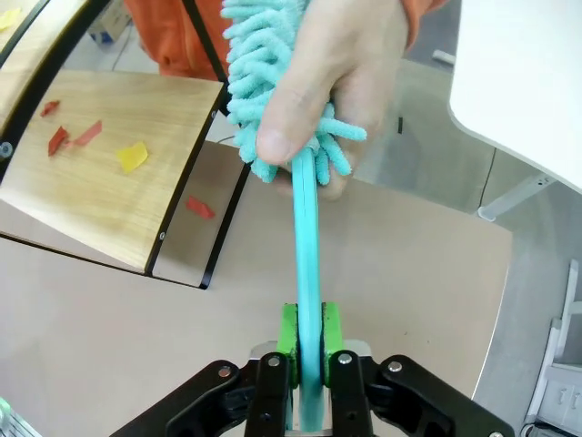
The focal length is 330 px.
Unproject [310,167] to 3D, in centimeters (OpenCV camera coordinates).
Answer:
(0.9, -2.5, 13.6)

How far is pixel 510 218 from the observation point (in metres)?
1.24

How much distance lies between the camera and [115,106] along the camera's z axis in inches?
12.45

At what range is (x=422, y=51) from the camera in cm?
146.8

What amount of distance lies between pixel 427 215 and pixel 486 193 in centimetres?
113.0

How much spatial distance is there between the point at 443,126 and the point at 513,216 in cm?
52.9

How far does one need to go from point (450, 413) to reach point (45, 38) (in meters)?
0.22

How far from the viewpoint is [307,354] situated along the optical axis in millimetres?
123

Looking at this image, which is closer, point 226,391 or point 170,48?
point 226,391

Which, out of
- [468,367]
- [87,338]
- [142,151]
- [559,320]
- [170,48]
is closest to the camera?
[142,151]

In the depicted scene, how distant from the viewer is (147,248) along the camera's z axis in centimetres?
27.2

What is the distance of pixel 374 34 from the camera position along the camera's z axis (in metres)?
0.14

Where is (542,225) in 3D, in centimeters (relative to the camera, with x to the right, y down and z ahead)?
(119.3, -0.7, 122.1)

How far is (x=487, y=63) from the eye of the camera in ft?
1.56

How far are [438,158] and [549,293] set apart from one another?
83.3 cm

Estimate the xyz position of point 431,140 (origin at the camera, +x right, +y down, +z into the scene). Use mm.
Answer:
(640, -389, 1350)

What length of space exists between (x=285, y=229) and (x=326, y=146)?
0.929 feet

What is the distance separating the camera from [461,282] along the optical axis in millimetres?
395

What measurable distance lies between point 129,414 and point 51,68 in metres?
0.46

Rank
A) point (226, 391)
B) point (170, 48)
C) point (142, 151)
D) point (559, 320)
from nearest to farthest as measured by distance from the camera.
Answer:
point (226, 391), point (142, 151), point (170, 48), point (559, 320)

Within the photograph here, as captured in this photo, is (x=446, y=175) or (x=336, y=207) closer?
(x=336, y=207)

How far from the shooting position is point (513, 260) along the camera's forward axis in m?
1.20
